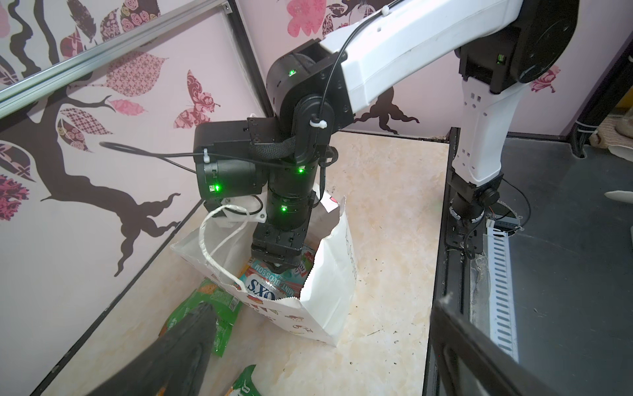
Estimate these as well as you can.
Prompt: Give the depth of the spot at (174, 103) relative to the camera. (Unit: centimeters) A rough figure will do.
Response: Its depth is about 66 centimeters.

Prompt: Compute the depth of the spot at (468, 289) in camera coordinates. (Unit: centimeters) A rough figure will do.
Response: Depth: 43 centimeters.

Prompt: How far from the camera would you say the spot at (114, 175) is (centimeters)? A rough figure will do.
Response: It's about 56 centimeters away.

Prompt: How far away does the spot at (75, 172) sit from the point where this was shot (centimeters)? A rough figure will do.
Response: It's 50 centimeters away.

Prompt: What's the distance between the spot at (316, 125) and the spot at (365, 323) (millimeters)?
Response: Around 395 millimeters, point to point.

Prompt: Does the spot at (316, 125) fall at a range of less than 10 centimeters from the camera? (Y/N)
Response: N

